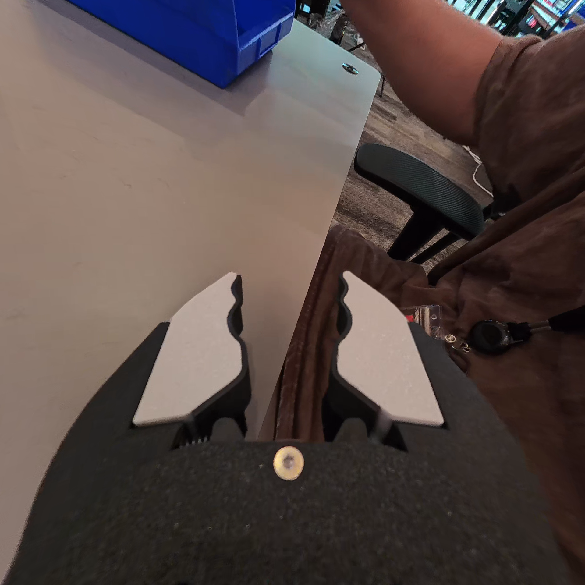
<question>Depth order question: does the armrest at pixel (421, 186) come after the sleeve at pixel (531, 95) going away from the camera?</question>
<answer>Yes</answer>
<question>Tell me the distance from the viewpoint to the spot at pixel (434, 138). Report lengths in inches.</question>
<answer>Around 85.0 inches</answer>
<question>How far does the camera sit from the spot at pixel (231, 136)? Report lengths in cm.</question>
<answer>Around 28.4 centimetres</answer>
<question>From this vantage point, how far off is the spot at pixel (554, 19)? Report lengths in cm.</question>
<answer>Around 201.2 centimetres</answer>
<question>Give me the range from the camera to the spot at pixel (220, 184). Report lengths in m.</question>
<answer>Around 0.248 metres</answer>
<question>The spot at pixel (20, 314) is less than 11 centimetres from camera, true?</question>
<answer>No</answer>
